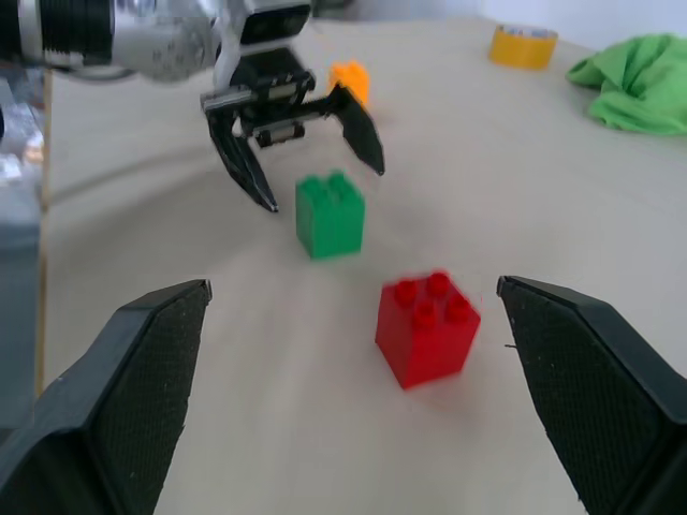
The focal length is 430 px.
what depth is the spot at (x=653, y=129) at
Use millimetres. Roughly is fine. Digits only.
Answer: 423
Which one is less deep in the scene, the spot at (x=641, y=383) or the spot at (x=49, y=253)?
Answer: spot at (x=641, y=383)
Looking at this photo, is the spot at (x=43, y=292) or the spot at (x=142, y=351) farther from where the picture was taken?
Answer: spot at (x=43, y=292)
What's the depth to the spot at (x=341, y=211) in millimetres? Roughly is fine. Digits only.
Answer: 230
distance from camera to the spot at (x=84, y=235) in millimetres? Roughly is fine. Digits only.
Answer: 260
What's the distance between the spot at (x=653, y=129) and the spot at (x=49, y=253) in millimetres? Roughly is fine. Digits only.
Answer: 534
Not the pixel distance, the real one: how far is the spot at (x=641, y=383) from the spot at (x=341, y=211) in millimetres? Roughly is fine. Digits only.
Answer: 179
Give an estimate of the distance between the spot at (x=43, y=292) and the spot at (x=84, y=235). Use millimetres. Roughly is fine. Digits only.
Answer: 51
